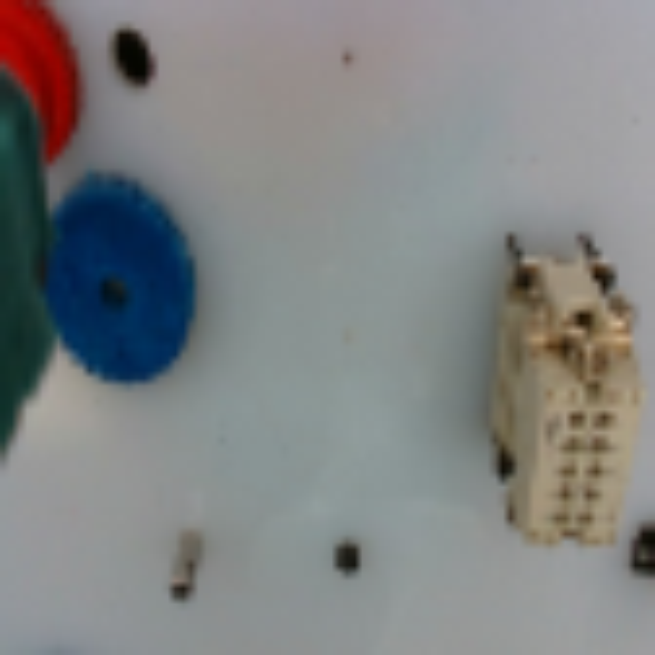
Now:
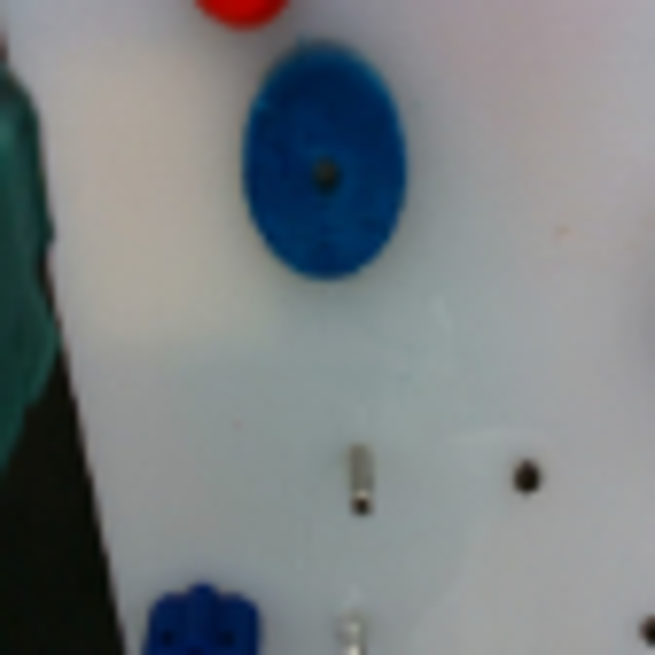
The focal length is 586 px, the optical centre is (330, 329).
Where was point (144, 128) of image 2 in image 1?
out of view
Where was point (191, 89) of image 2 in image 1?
out of view
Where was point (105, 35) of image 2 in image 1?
out of view
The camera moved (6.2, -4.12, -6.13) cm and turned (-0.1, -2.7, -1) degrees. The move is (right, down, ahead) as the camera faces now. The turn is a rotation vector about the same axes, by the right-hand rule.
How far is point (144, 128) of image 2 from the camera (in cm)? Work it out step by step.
In image 1: out of view, so can't triangulate
Estimated depth ≈ 27.2 cm
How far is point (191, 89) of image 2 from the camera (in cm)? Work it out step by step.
In image 1: out of view, so can't triangulate
Estimated depth ≈ 26.3 cm
